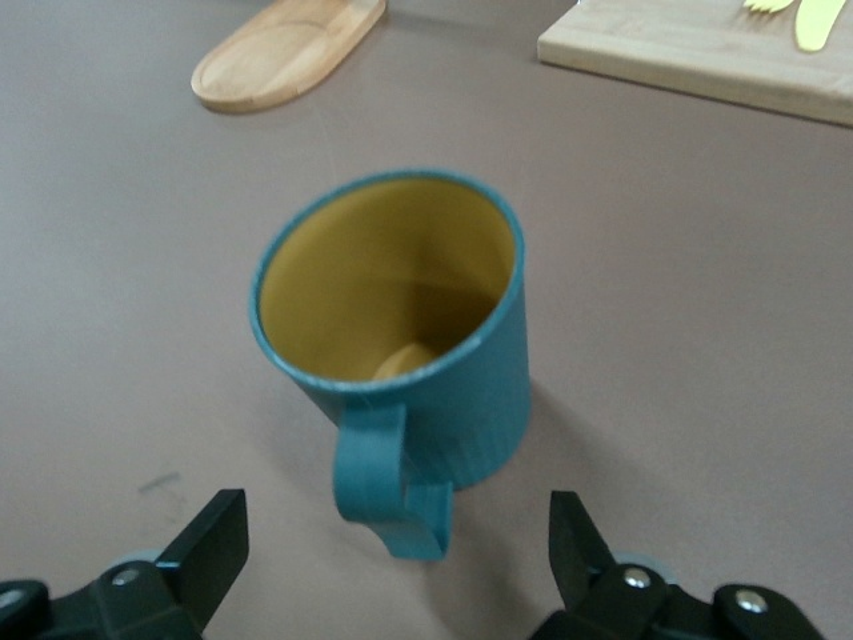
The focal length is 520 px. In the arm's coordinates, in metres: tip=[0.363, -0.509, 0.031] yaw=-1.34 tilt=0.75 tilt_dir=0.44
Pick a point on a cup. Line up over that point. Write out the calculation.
Cup: pixel (387, 306)
Going straight down, the gripper lands at: (398, 521)
Offset right in the image ≈ -0.007 m
Offset up in the image ≈ 0.089 m
Image right, in the arm's axes = (cos(yaw), sin(yaw)) = (cos(-1.34), sin(-1.34)) = (0.229, -0.973)
Image up, in the arm's axes = (-sin(yaw), cos(yaw)) = (0.973, 0.229)
Move = offset right × image right + offset up × image up = -0.007 × (0.229, -0.973) + 0.089 × (0.973, 0.229) = (0.085, 0.027) m
Goal = tip + move = (0.363, -0.509) + (0.085, 0.027) = (0.448, -0.482) m
Length of the move = √(0.085² + 0.027²) = 0.089 m
Lined up before moving (within 0.02 m)? 0.089 ≥ 0.02, so no
